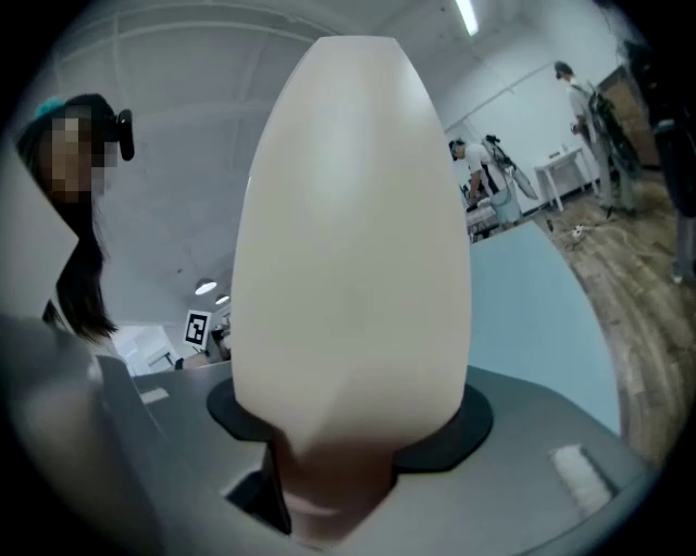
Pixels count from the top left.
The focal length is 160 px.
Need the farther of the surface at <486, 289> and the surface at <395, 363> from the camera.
the surface at <486, 289>
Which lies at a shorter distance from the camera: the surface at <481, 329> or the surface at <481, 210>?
the surface at <481, 329>
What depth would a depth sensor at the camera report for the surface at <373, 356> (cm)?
approx. 6.2 cm
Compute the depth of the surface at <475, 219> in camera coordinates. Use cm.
approx. 141.3 cm
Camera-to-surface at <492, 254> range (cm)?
approx. 54.0 cm
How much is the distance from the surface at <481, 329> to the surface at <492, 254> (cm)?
approx. 41.9 cm
